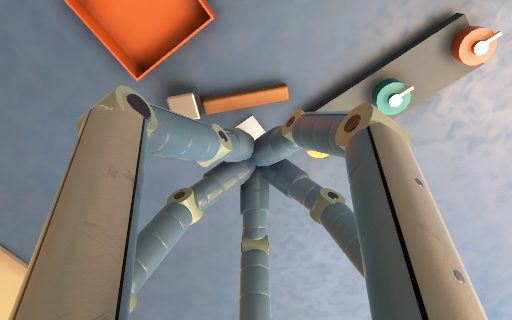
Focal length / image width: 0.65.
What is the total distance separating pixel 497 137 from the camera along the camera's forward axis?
55.3cm

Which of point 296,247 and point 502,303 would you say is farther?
point 502,303

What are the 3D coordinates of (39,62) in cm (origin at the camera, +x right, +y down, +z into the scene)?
(-31.8, -14.3, 49.2)

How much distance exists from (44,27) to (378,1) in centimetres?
46.5

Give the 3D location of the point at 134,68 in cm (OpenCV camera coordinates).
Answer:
(-17.4, -13.1, 48.0)

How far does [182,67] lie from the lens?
0.497 m

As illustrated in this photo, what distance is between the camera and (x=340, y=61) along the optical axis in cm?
49.4

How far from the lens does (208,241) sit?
0.655 metres

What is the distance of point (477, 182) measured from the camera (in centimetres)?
59.4

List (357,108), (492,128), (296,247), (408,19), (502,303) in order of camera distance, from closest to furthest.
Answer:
(357,108) → (408,19) → (492,128) → (296,247) → (502,303)

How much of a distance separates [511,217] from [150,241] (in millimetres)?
729

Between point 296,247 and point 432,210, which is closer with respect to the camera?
point 432,210

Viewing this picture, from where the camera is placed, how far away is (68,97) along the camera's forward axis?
518 millimetres

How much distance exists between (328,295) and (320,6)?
0.577 m

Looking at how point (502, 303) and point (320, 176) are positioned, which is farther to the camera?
point (502, 303)

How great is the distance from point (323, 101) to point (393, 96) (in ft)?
0.330

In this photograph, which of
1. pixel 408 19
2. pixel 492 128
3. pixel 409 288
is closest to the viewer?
pixel 409 288

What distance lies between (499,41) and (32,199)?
0.802 meters

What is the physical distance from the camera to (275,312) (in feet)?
2.474

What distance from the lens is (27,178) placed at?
0.586 meters

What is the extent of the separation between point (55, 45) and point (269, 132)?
1.539 feet

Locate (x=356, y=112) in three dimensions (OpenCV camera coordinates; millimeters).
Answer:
(27, -13, 90)

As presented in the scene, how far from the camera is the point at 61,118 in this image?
534 millimetres
